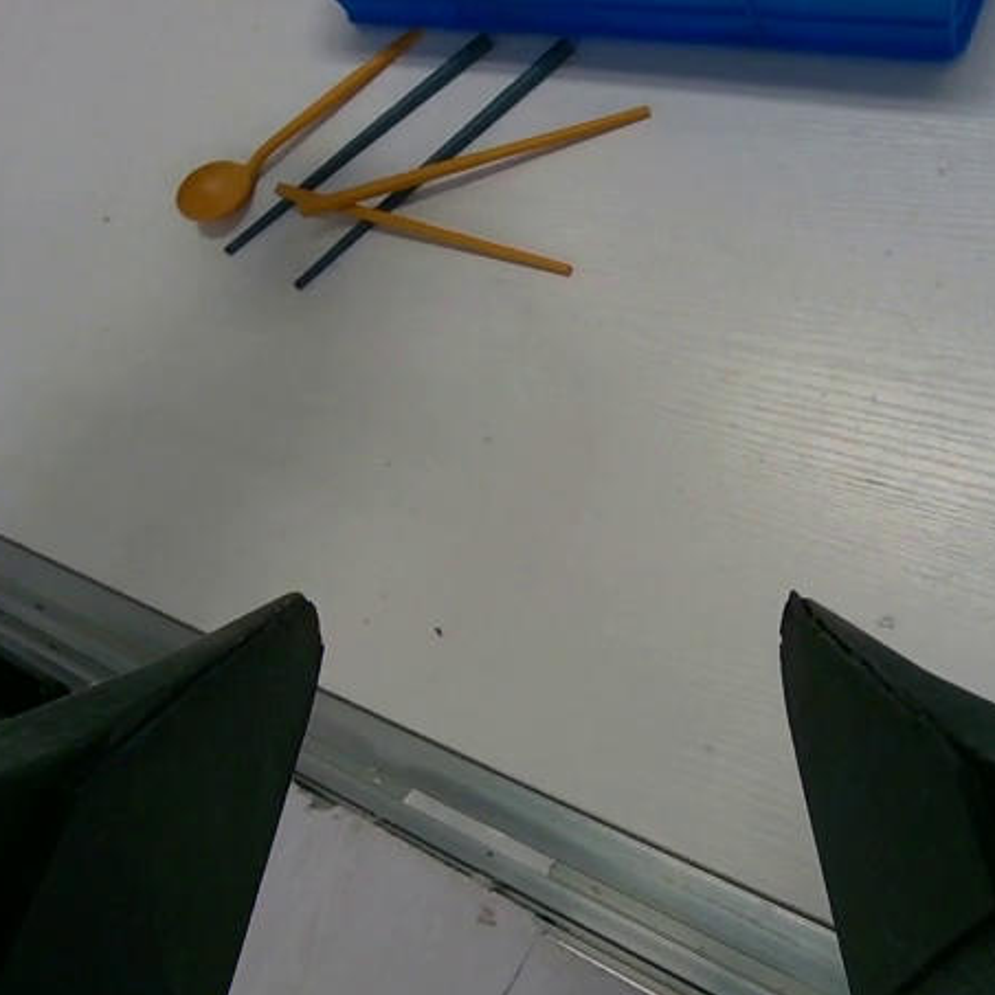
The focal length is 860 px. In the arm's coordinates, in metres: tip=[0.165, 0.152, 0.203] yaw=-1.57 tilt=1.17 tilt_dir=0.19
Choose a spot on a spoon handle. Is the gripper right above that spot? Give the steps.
Spoon handle: pixel (361, 77)
Spot straight below the gripper: (778, 680)
Error right in the picture ≈ -0.208 m
Error up in the picture ≈ 0.328 m
Picture right, in the arm's axes = (cos(yaw), sin(yaw)) = (cos(-1.57), sin(-1.57)) = (0.001, -1.000)
Picture up, in the arm's axes = (-sin(yaw), cos(yaw)) = (1.000, 0.001)
Move = error right × picture right + error up × picture up = -0.208 × (0.001, -1.000) + 0.328 × (1.000, 0.001) = (0.328, 0.208) m
Target = tip + move = (0.165, 0.152) + (0.328, 0.208) = (0.493, 0.360) m
Distance to move = √(0.328² + 0.208²) = 0.388 m
Lined up (within 0.02 m)? 0.388 ≥ 0.02, so no
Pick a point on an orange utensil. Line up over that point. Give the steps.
Orange utensil: pixel (216, 189)
Spot straight below the gripper: (778, 680)
Error right in the picture ≈ -0.304 m
Error up in the picture ≈ 0.281 m
Picture right, in the arm's axes = (cos(yaw), sin(yaw)) = (cos(-1.57), sin(-1.57)) = (0.001, -1.000)
Picture up, in the arm's axes = (-sin(yaw), cos(yaw)) = (1.000, 0.001)
Move = error right × picture right + error up × picture up = -0.304 × (0.001, -1.000) + 0.281 × (1.000, 0.001) = (0.281, 0.304) m
Target = tip + move = (0.165, 0.152) + (0.281, 0.304) = (0.446, 0.456) m
Distance to move = √(0.281² + 0.304²) = 0.414 m
Lined up before moving (within 0.02 m)? 0.414 ≥ 0.02, so no
